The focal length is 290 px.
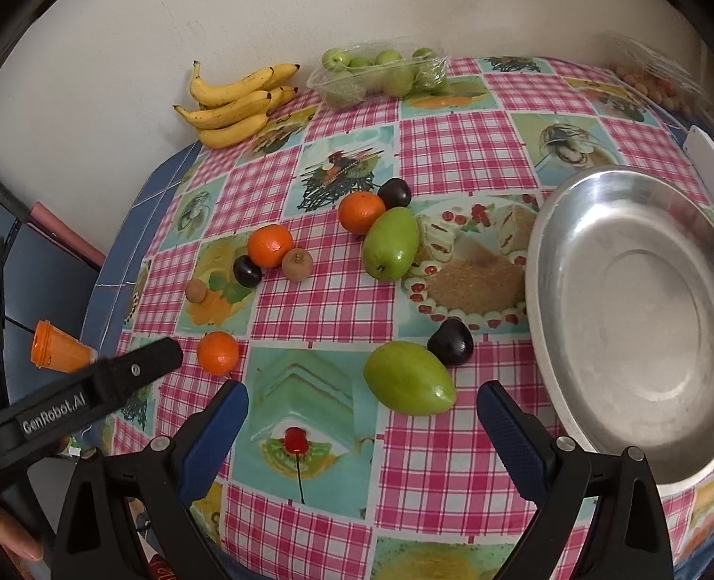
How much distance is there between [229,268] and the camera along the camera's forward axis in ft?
0.905

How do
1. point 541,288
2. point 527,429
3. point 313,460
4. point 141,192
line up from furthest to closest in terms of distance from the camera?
point 141,192
point 313,460
point 541,288
point 527,429

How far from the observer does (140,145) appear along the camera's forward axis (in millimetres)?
517

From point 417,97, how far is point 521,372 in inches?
12.76

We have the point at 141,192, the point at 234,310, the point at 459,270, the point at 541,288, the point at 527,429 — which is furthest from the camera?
the point at 141,192

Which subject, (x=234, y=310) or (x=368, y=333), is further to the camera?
(x=234, y=310)

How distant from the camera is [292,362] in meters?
0.203

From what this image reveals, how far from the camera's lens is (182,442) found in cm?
6.4

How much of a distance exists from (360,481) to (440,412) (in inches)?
2.64

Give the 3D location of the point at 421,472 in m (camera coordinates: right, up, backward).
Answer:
(0.038, -0.106, -0.141)

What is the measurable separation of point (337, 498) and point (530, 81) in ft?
1.597

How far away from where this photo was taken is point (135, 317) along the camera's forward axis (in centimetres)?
32.1

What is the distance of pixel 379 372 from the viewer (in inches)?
5.85

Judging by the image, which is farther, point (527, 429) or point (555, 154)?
point (555, 154)

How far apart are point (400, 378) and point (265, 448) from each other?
0.391ft

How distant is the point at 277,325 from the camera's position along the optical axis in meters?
0.221

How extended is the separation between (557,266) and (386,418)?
14.8 centimetres

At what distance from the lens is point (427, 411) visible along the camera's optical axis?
0.461 feet

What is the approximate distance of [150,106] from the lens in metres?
0.424

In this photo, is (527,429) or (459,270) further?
(459,270)

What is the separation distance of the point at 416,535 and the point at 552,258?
0.191 meters

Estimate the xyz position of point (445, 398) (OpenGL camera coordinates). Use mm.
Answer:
(46, -56, -138)

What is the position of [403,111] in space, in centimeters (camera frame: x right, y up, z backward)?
(5.3, 20.9, -28.6)
